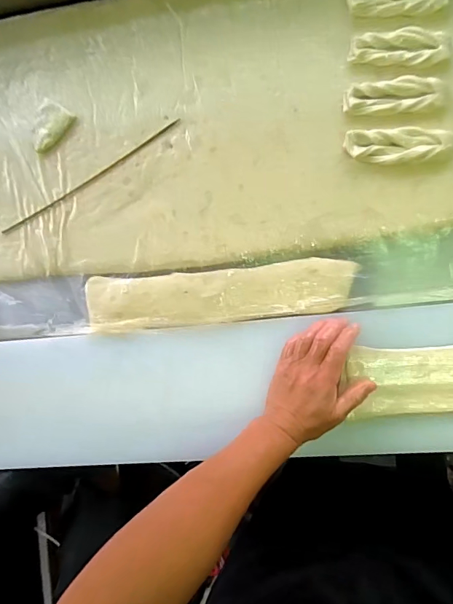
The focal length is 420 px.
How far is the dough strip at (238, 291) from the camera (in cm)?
57.4
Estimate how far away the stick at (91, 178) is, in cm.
60.4
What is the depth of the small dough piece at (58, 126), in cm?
59.4
